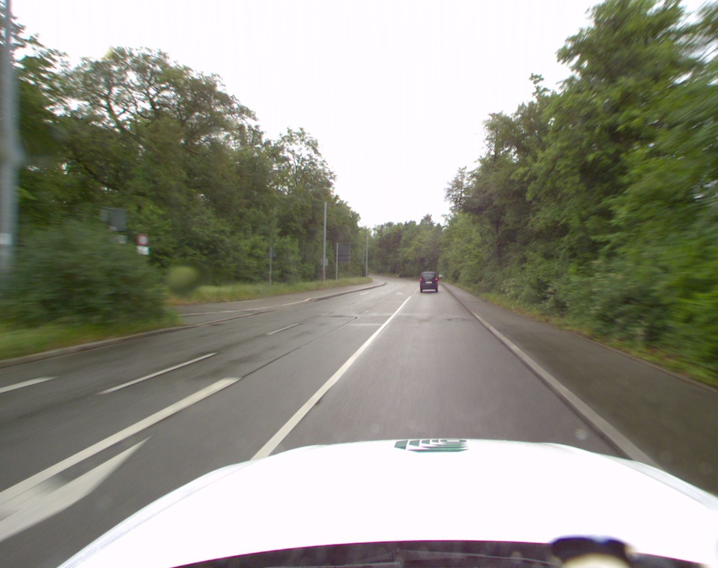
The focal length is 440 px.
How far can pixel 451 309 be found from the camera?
20.0 metres

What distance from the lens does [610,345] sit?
832cm

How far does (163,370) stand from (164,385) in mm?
1299

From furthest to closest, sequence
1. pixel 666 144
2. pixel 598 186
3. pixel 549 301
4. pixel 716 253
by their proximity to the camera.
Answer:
1. pixel 549 301
2. pixel 598 186
3. pixel 666 144
4. pixel 716 253

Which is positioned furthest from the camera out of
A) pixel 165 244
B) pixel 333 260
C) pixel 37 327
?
pixel 333 260

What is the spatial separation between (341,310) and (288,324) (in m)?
6.03

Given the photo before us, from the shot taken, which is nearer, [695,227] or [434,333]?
[695,227]

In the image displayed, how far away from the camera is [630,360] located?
6899 millimetres

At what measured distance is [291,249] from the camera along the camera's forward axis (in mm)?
40105

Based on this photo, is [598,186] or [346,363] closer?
[346,363]

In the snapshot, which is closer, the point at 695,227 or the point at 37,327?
the point at 695,227

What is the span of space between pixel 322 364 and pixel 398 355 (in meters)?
1.58

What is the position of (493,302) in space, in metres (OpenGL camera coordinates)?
(6.91, -0.94, -21.67)

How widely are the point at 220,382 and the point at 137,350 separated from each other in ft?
13.7

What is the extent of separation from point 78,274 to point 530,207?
1823cm

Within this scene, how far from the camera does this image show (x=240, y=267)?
1206 inches

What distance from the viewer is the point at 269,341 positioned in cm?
1133

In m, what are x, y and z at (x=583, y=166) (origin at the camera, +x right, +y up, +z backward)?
(7.60, 3.92, -13.86)

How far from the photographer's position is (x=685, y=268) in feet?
20.2

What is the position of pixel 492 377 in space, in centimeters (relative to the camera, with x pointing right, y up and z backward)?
(203, -138, -644)

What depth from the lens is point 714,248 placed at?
5.07 metres

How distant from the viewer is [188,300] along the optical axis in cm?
2253

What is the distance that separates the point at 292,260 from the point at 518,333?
28.5 metres
